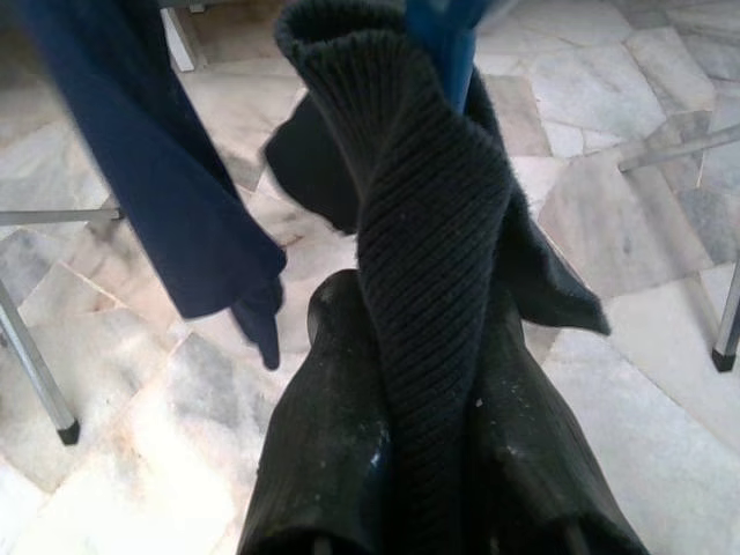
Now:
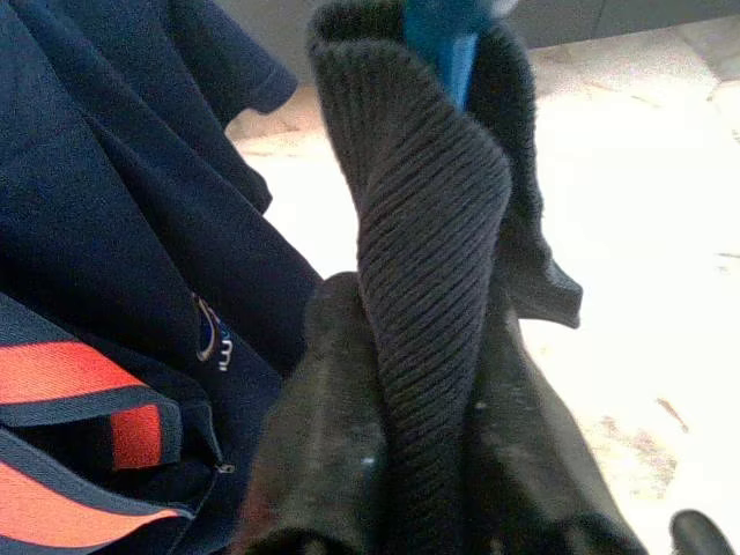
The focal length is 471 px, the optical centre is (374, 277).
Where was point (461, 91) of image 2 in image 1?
on the gripper
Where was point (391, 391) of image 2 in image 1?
on the gripper
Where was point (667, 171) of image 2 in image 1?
[559, 92]
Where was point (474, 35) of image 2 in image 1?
on the gripper
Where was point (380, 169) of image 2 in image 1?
on the gripper
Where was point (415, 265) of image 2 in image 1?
moved
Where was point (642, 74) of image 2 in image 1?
[542, 21]
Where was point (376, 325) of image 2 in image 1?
on the gripper
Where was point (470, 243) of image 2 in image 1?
on the gripper
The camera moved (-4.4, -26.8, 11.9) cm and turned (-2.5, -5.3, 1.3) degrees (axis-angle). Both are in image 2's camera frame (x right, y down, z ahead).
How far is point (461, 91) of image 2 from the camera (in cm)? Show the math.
In image 1: it moves with the camera, so can't triangulate
Estimated depth: about 6.3 cm
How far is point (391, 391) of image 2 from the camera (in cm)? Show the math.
In image 1: it moves with the camera, so can't triangulate
Estimated depth: about 6.0 cm
